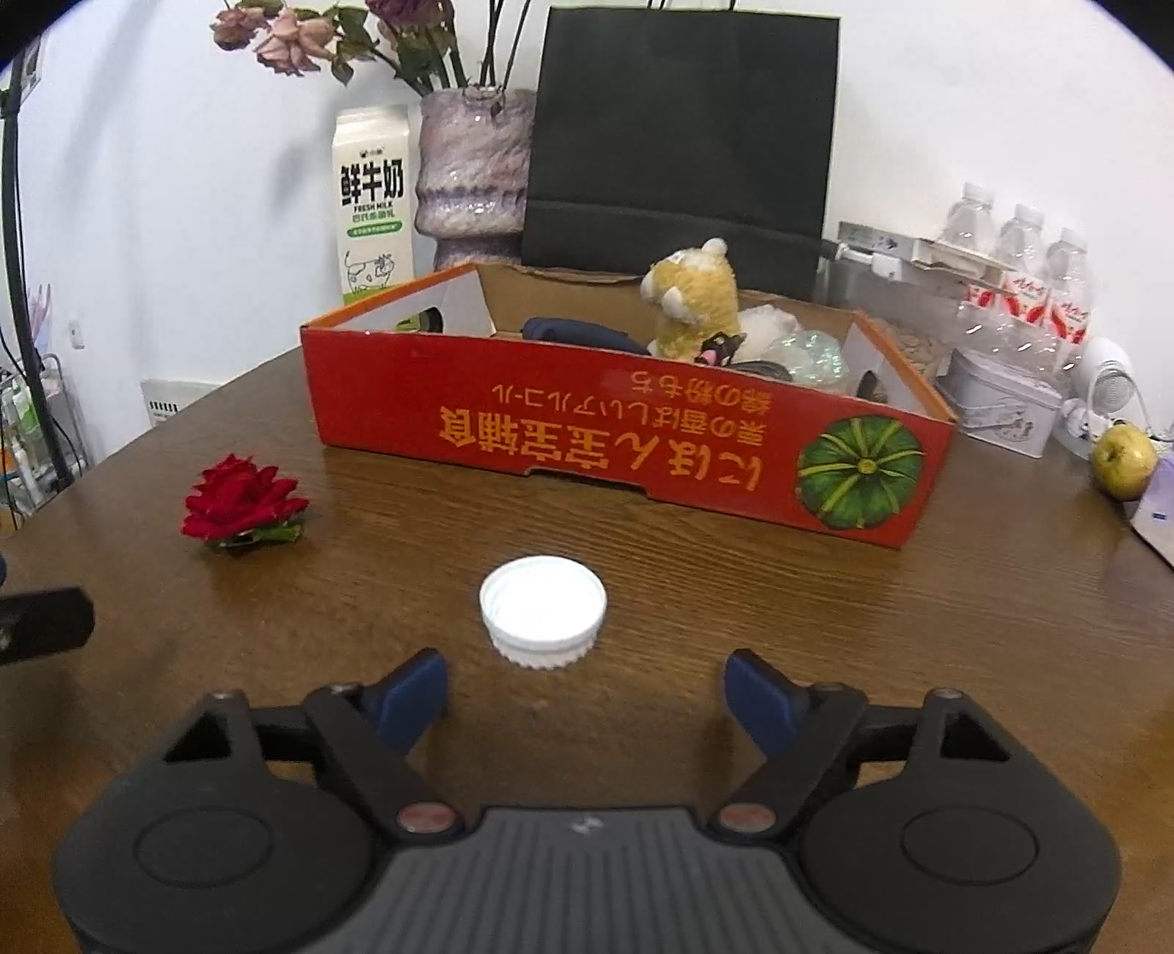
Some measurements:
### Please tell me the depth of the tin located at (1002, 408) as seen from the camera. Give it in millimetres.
Somewhere near 353 millimetres.

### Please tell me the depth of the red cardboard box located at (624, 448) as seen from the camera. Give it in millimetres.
Somewhere near 242 millimetres.

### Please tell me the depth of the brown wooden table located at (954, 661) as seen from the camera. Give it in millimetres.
Somewhere near 179 millimetres.

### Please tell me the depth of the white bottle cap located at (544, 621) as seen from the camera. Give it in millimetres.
Somewhere near 169 millimetres.

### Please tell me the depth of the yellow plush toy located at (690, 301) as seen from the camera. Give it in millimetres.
Somewhere near 307 millimetres.

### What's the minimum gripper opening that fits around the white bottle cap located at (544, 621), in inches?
That'd be about 1.6 inches.

